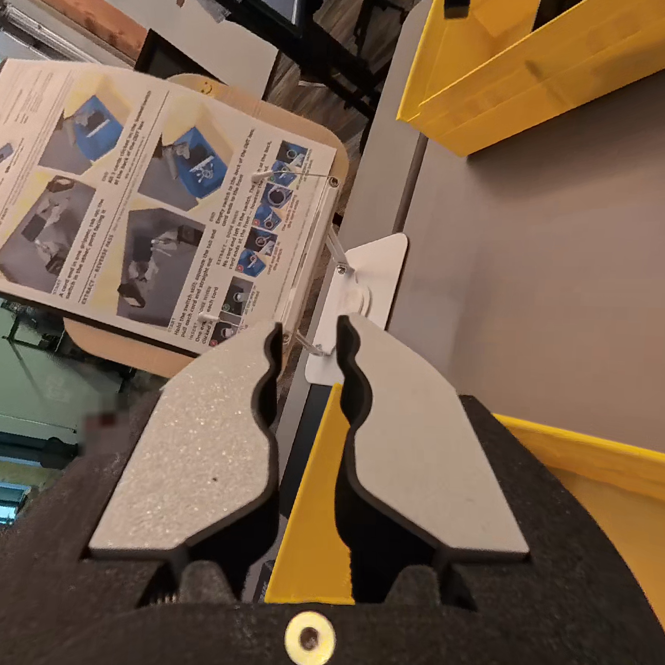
**Question:** Seen from the camera, which is farther off, the white-based holder @ (x=367, y=282) or the grey table @ (x=624, y=282)?
**Answer:** white-based holder

**Question:** Seen from the camera, which is farther off, the printed instruction sheet @ (x=121, y=202) or the spot at (x=210, y=390)?
**Answer:** printed instruction sheet @ (x=121, y=202)

**Question:** Seen from the camera, which is farther off, the spot at (x=542, y=399) or the spot at (x=139, y=560)?
**Answer:** spot at (x=542, y=399)

